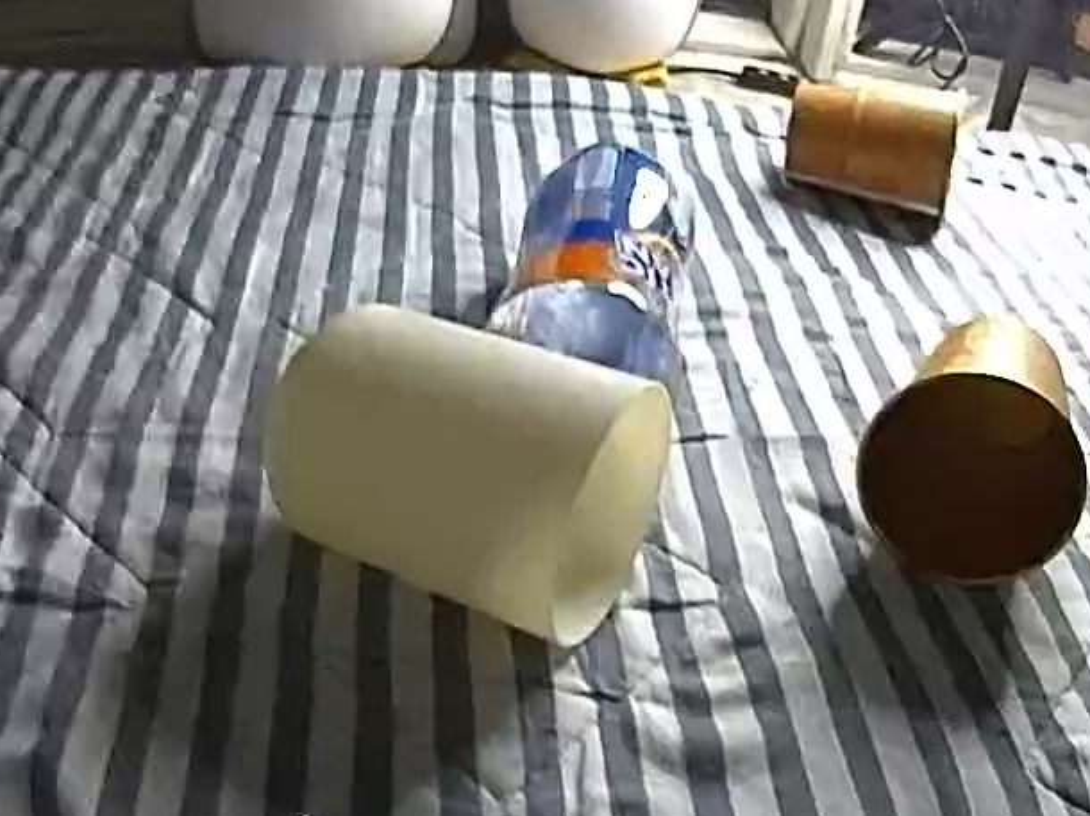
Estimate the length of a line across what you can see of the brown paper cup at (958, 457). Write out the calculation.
True size ≈ 7.0 cm
Edges: (857, 484), (1071, 427)
Size in the image = √((1071 − 857)² + (484 − 427)²) = 221 px
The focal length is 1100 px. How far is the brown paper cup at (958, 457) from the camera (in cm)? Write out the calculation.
Distance = focal length × true size ÷ size in the image = 1100 × 7.0 ÷ 221 = 34.8 cm
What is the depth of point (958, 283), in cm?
50.8
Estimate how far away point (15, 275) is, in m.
0.390
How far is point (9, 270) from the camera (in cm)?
39.3
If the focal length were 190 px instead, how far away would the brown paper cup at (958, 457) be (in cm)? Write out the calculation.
Distance = focal length × true size ÷ size in the image = 190 × 7.0 ÷ 221 = 6.0 cm
